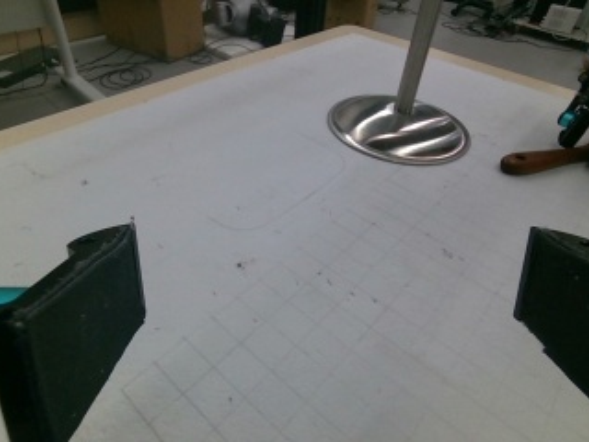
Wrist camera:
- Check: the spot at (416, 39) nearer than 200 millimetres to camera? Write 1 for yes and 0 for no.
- 0
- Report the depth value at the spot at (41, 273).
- 247 millimetres.
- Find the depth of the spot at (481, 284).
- 268 millimetres.
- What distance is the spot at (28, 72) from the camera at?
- 1893 millimetres.
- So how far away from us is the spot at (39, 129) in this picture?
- 377 millimetres.
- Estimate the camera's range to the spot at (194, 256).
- 268 millimetres.
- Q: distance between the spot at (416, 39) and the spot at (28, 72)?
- 2138 millimetres.
